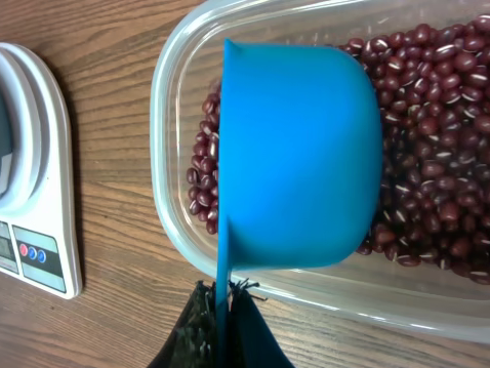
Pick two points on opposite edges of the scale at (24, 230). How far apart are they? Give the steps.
Actual size ≈ 21.8 cm
Edges: (11, 44), (29, 283)
Size in the image = √((29 − 11)² + (283 − 44)²) = 240 px
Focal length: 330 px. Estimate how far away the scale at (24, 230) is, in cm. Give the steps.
Depth = focal length × actual size / size in the image = 330 × 21.8 / 240 = 30.0 cm
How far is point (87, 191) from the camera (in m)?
0.286
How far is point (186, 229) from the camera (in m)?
0.151
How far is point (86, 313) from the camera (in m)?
0.310
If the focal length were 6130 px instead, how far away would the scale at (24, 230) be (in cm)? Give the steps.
Depth = focal length × actual size / size in the image = 6130 × 21.8 / 240 = 556.8 cm
